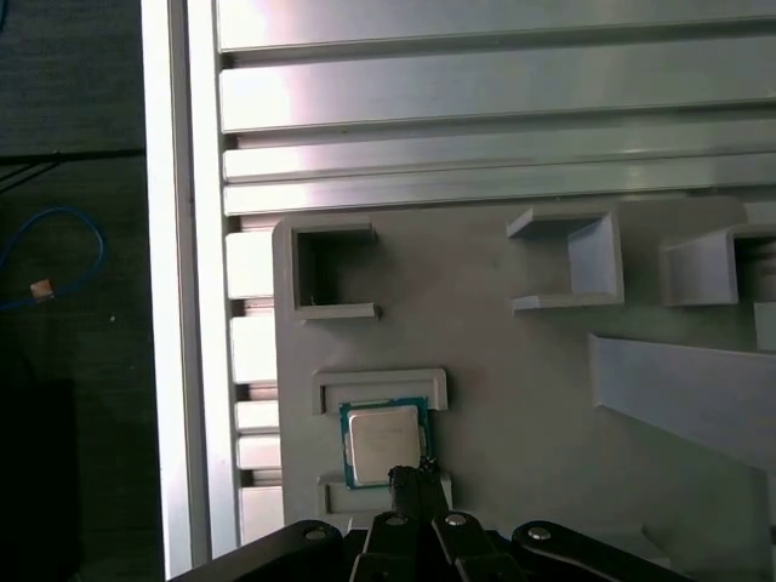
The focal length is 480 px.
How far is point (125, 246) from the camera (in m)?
1.10
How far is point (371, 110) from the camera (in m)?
0.23
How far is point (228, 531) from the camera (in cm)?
22.4
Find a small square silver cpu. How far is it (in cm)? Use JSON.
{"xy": [383, 437], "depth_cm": 20.3}
